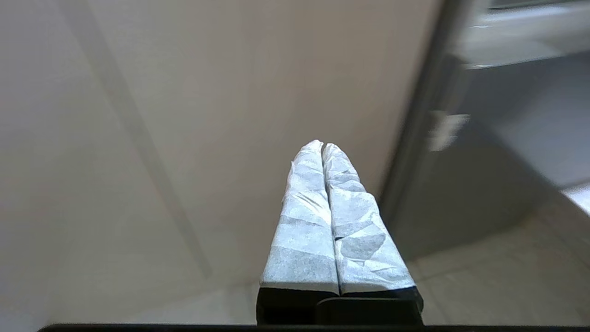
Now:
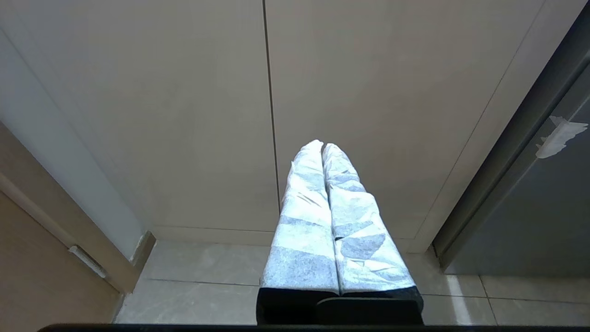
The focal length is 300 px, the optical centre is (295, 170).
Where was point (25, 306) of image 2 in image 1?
out of view
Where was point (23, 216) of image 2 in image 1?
out of view
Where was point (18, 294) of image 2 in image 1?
out of view
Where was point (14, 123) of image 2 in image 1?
out of view
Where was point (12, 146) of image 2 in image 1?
out of view
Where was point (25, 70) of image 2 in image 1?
out of view
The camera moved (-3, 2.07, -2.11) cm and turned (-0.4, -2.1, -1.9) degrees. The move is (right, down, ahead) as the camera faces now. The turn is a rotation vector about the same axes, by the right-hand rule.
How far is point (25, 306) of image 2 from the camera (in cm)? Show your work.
Match in image 1: out of view, so can't triangulate
Estimated depth ≈ 60.8 cm
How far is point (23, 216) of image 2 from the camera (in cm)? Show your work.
Match in image 1: out of view, so can't triangulate
Estimated depth ≈ 60.7 cm
